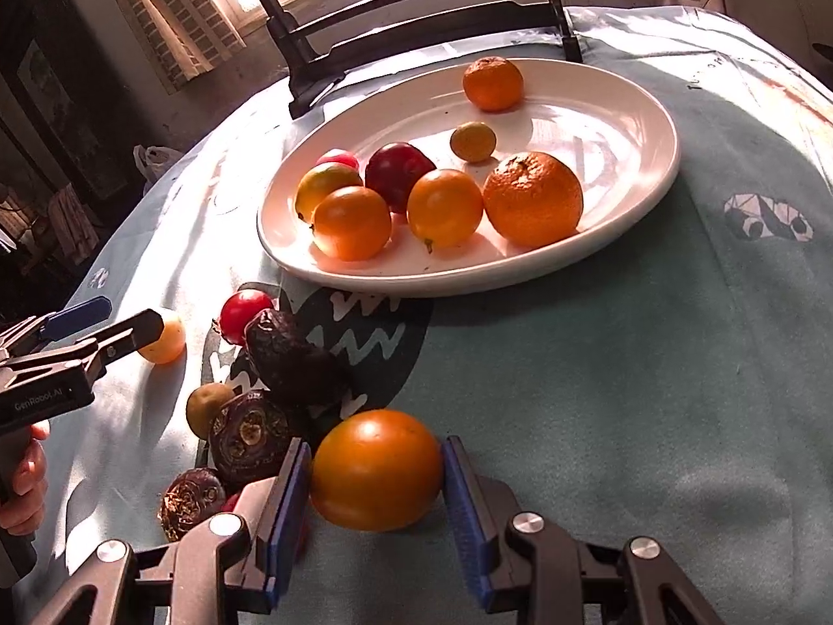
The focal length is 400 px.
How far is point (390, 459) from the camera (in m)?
0.10
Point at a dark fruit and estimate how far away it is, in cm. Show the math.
Pixel: (299, 370)
Edges: (250, 323), (333, 403)
Apparent span = √((333 - 250)² + (403 - 323)²) = 115 px
Physical span ≈ 4.6 cm
Distance = focal length × physical span / apparent span = 400 × 4.6 / 115 = 16.0 cm
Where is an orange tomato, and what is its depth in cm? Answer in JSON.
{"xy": [443, 211], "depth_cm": 16.6}
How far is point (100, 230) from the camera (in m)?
1.59
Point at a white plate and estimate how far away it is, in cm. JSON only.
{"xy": [591, 118], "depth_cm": 20.6}
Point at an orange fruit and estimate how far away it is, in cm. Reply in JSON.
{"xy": [533, 197], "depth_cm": 14.4}
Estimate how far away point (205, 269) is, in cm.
29.5
